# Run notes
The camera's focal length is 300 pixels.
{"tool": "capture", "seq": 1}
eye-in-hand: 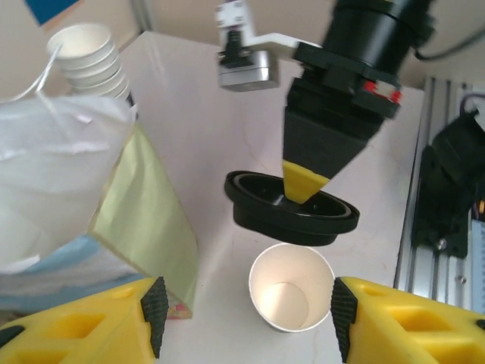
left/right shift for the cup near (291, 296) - Right: 6 centimeters.
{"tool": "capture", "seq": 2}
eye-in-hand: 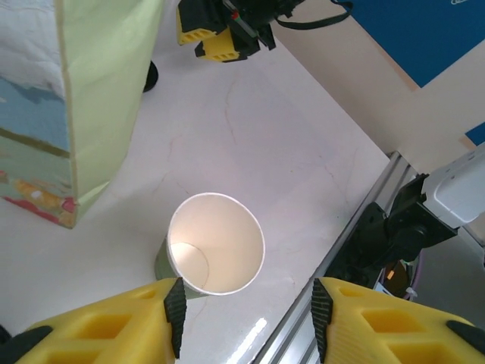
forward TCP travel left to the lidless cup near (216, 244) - 19 centimeters.
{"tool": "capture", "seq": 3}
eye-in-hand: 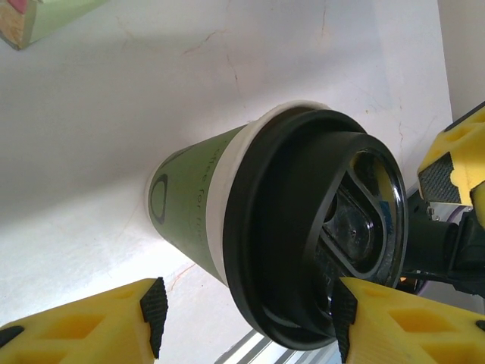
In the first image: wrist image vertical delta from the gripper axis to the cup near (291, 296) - Down: 23 centimeters.
